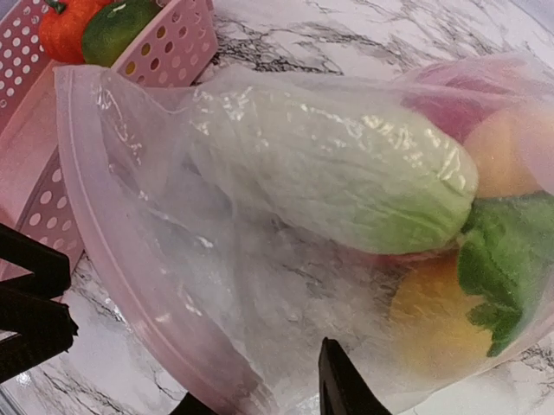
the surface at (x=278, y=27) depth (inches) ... 9.1
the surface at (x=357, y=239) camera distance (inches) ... 3.3
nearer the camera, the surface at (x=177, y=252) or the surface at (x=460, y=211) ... surface at (x=460, y=211)
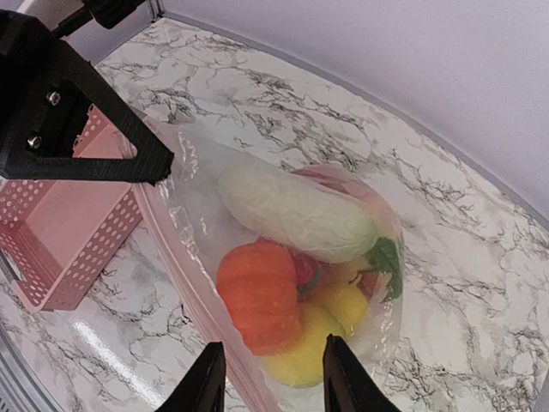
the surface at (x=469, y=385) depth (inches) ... 11.7
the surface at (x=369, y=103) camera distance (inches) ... 19.7
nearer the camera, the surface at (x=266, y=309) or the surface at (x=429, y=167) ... surface at (x=266, y=309)
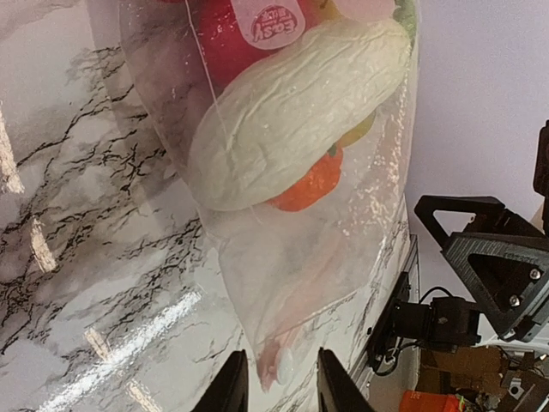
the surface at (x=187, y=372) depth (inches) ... 6.2
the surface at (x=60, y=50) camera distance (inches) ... 3.9
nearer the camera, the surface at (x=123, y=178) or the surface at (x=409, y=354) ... surface at (x=123, y=178)
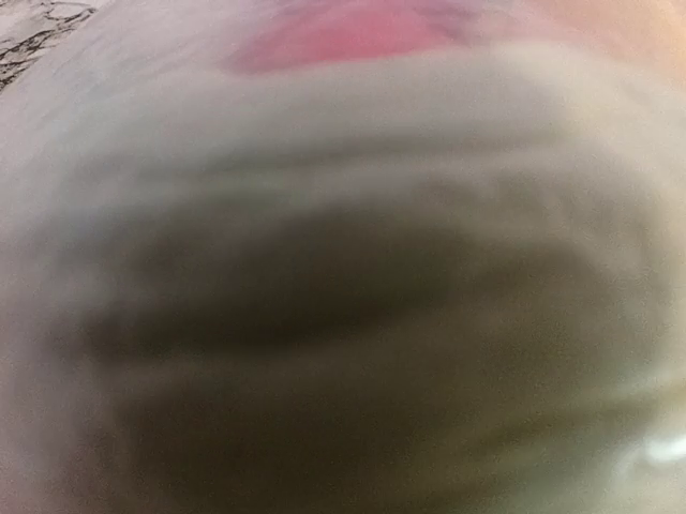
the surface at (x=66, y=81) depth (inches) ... 3.3
